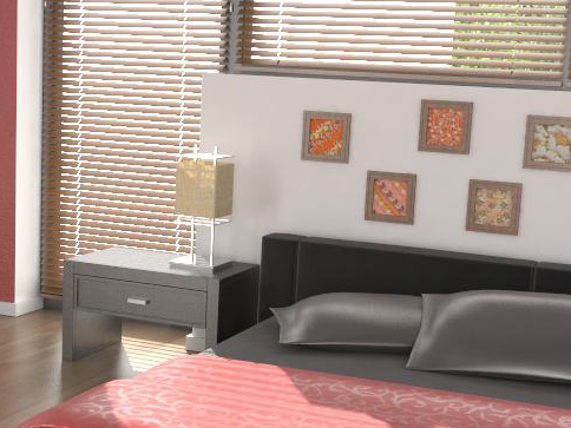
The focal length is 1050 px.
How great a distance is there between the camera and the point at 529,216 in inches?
157

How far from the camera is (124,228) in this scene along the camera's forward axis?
16.3 ft

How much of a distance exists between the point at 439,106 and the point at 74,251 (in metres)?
2.00

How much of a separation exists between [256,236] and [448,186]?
847 millimetres

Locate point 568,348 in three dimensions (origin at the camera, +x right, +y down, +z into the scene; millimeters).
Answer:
(861, 410, 3180)

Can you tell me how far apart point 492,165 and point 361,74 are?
0.75 m

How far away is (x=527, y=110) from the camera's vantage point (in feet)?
12.9

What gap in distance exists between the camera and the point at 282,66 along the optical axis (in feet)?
15.1

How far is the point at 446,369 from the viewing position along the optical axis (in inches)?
128

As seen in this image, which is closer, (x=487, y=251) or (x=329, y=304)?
(x=329, y=304)

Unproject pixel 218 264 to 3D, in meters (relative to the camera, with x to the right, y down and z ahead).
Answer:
(-0.27, 0.20, 4.20)

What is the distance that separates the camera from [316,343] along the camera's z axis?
11.2ft

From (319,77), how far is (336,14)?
0.28m

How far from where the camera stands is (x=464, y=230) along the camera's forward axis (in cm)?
408

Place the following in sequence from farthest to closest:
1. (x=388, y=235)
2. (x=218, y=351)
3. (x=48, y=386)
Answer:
(x=388, y=235) → (x=48, y=386) → (x=218, y=351)

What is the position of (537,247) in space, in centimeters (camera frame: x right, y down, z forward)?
(96, 13, 398)

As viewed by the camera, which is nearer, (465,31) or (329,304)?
(329,304)

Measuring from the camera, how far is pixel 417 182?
4.13 m

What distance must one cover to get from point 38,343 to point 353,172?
1.57 metres

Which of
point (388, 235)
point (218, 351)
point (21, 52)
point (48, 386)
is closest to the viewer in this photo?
point (218, 351)

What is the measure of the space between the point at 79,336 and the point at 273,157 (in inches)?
43.0

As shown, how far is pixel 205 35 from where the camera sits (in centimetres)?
469

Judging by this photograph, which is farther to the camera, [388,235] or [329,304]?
[388,235]
